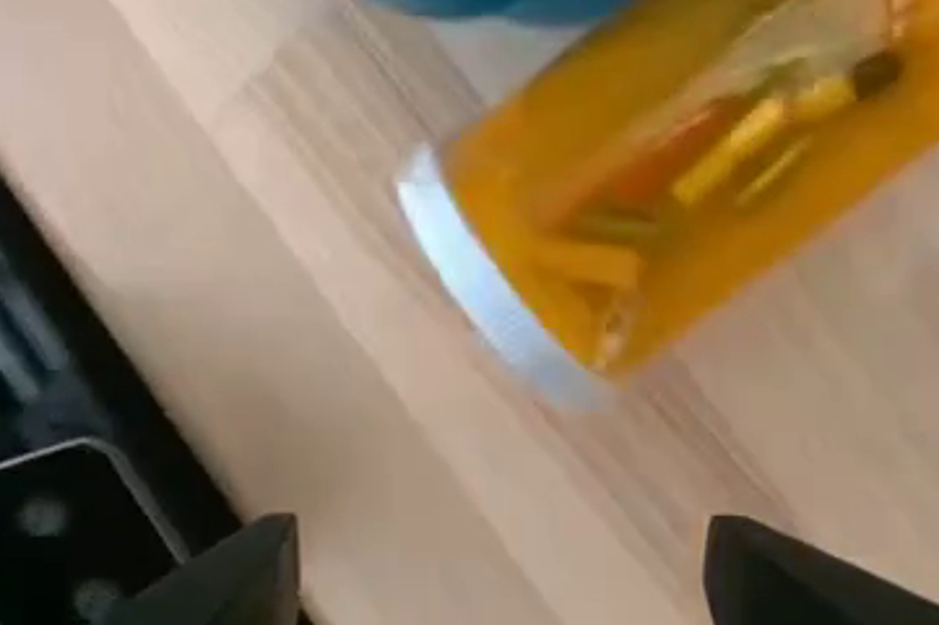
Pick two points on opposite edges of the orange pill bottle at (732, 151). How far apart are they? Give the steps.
Real span ≈ 3.8 cm
Opposite edges: (627, 11), (800, 242)
Span in the image = sqrt((800 - 627)^2 + (242 - 11)^2) = 289 px
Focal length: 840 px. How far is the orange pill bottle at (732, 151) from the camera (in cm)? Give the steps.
Depth = focal length * real span / span in the image = 840 * 3.8 / 289 = 11.0 cm
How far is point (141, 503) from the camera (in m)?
0.17
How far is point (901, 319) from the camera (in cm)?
12.7
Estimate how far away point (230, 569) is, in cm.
8.5
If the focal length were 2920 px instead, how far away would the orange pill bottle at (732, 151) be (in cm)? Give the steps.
Depth = focal length * real span / span in the image = 2920 * 3.8 / 289 = 38.4 cm
